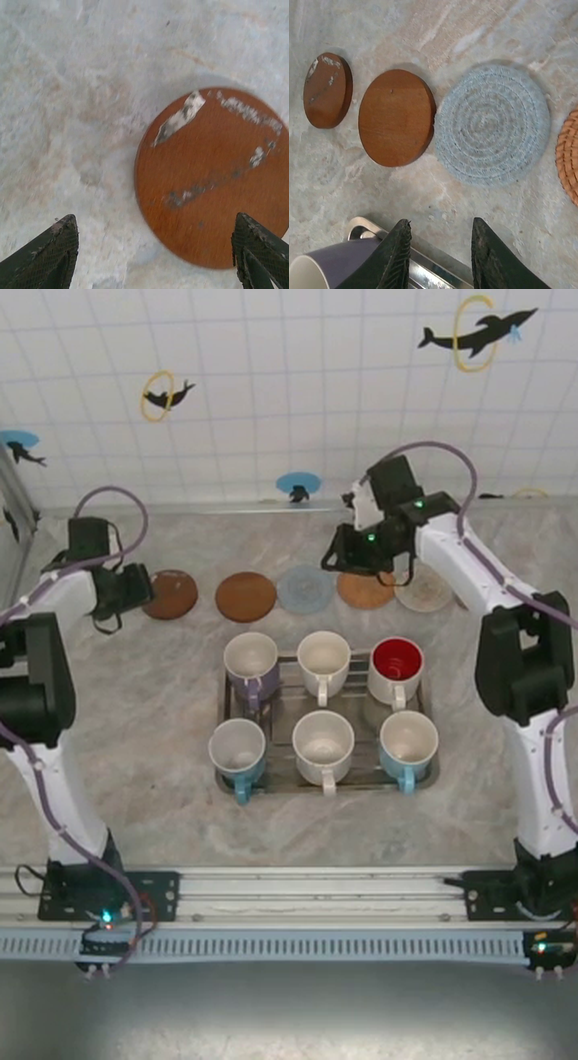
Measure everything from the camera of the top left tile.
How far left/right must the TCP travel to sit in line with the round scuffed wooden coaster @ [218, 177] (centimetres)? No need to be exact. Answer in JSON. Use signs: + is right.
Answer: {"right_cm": 4}
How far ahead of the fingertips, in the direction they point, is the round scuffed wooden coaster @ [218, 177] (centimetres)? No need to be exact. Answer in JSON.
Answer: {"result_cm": 5}
